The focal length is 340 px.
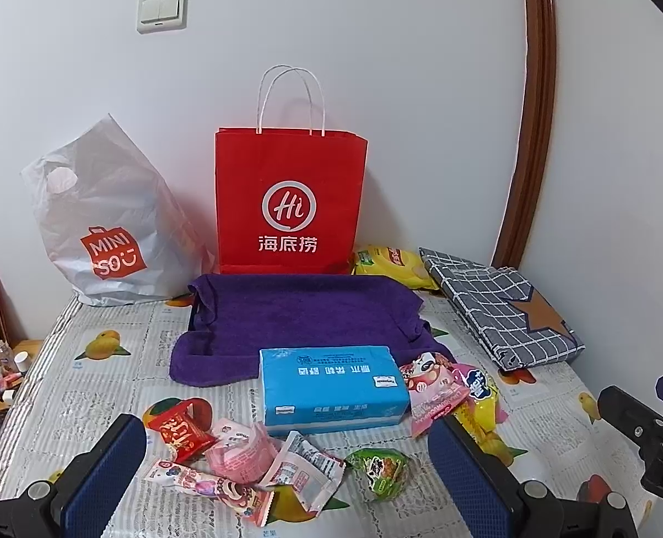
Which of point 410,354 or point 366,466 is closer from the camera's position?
point 366,466

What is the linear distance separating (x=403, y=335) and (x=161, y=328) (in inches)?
14.52

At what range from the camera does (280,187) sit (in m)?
0.514

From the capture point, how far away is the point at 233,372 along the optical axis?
0.378 m

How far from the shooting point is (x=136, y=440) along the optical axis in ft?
0.275

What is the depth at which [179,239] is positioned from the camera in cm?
49.9

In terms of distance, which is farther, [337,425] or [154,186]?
[154,186]

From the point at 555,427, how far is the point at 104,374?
64.0 centimetres

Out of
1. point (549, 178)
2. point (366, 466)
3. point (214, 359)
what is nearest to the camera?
point (366, 466)

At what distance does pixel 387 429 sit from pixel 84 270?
0.509m

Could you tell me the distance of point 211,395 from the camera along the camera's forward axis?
1.195 feet

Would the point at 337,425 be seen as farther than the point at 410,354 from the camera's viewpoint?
No

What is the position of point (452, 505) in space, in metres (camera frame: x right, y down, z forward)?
(0.134, 0.232, 0.267)

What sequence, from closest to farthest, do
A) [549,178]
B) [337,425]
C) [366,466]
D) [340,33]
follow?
[366,466] < [337,425] < [340,33] < [549,178]

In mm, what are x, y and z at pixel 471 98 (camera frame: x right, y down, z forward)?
(318, -388, 643)

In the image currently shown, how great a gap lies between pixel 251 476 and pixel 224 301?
32.5 cm

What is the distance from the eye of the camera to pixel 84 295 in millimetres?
470

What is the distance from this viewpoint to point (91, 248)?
0.435 meters

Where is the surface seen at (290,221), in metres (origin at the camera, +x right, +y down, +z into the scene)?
(-0.064, -0.078, 0.542)

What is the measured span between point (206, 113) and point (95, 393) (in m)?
0.495

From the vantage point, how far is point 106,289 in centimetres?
46.7

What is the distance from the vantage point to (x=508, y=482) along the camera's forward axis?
0.066 m

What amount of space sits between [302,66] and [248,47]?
0.104m
